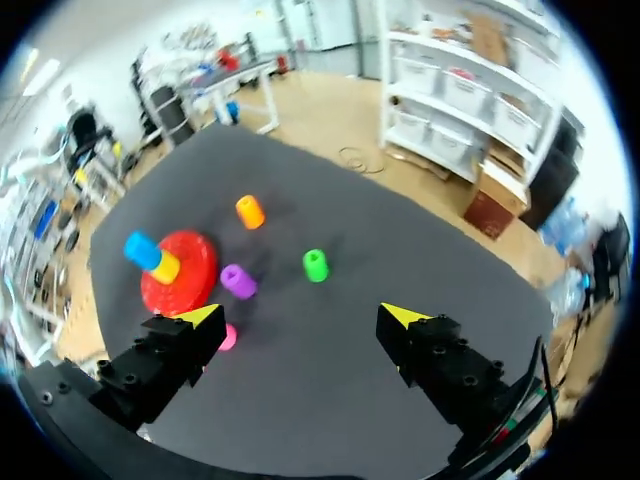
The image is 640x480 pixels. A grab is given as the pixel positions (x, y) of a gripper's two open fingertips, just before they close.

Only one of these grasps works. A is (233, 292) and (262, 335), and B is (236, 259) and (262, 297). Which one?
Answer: B

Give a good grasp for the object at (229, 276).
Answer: [[230, 298], [252, 269]]

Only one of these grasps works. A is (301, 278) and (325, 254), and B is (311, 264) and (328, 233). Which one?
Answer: A

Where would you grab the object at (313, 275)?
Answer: [[300, 272], [334, 264]]

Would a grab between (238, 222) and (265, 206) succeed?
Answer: Yes

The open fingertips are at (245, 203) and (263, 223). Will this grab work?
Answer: Yes

